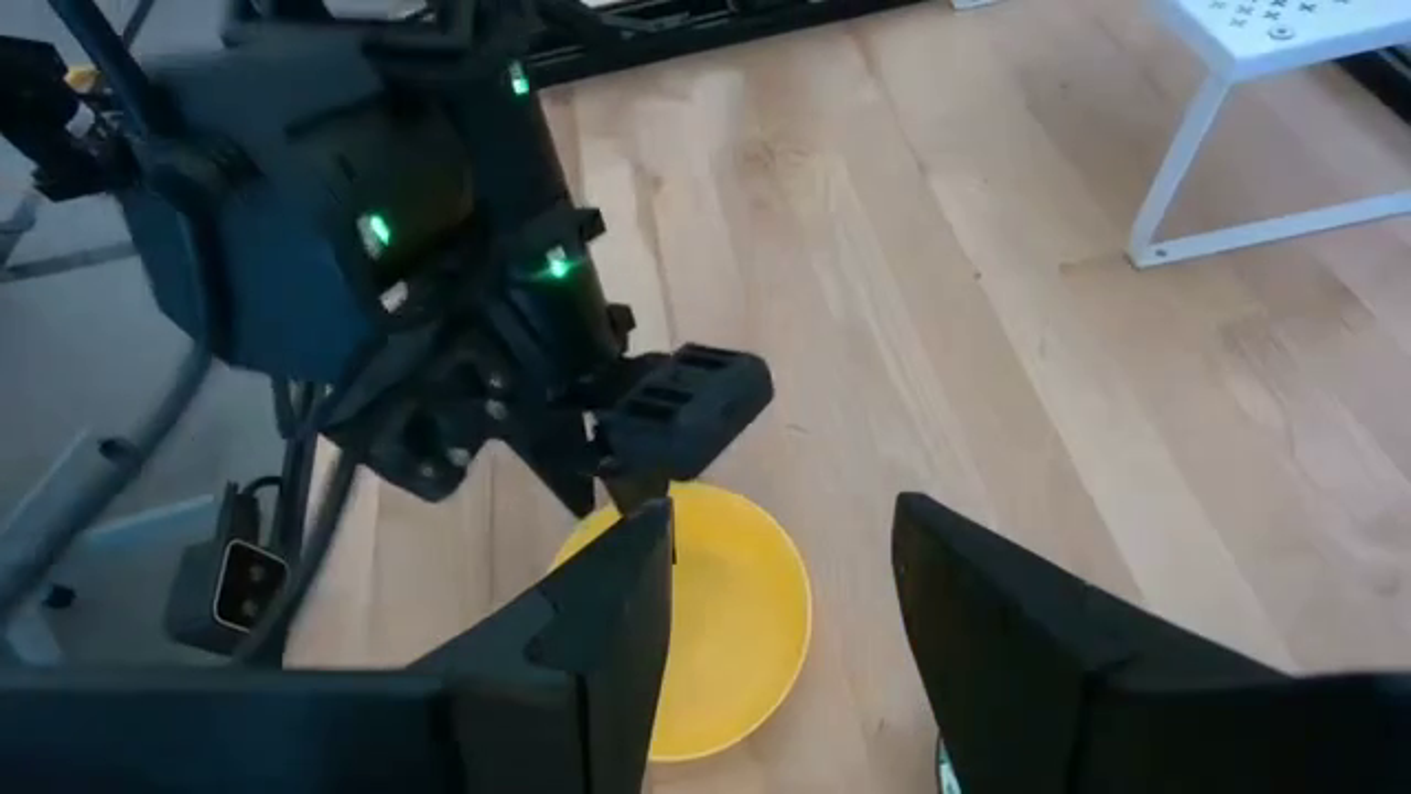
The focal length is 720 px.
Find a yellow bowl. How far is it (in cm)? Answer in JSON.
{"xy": [741, 598], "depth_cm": 32.7}
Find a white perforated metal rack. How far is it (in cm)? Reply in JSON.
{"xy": [1257, 36], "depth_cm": 31.7}
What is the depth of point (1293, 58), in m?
0.315
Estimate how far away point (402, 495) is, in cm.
40.8
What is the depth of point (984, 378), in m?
0.398
